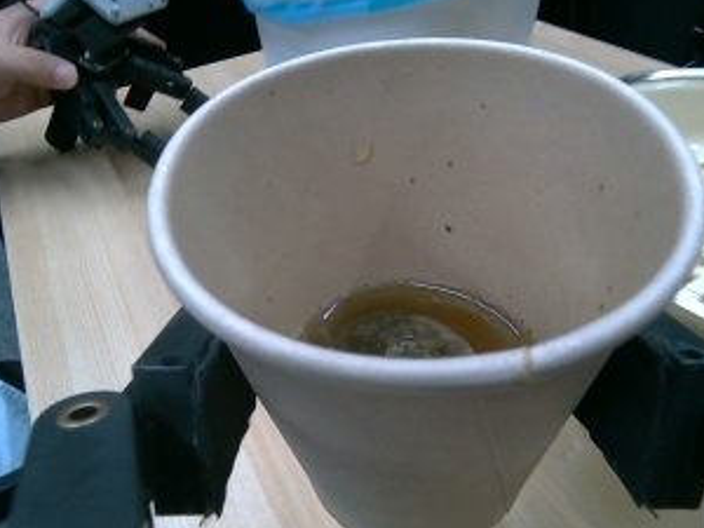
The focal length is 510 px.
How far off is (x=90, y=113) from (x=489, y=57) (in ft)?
1.160

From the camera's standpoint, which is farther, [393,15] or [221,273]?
[393,15]

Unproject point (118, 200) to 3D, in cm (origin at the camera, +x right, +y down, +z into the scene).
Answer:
(-17.4, -4.7, 38.5)

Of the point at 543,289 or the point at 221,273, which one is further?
the point at 543,289

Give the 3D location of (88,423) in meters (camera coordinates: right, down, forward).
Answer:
(-0.033, 0.020, 0.064)

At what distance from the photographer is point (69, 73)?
35.2 cm

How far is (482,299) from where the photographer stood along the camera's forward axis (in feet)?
0.422

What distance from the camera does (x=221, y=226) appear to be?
0.277 ft

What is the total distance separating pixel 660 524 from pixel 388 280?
0.127m

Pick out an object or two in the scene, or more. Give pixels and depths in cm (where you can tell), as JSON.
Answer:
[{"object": "paper cup", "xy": [421, 278], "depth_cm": 13.7}, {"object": "tea bag", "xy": [402, 329]}]

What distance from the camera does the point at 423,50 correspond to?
0.299 feet

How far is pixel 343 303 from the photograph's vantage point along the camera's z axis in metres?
0.134

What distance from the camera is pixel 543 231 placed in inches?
3.78

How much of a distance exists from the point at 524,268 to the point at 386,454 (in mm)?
61

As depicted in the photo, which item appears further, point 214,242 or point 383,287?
point 383,287

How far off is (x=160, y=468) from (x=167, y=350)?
0.017m

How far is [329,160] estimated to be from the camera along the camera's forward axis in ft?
0.335

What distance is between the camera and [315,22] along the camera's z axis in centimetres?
29.3
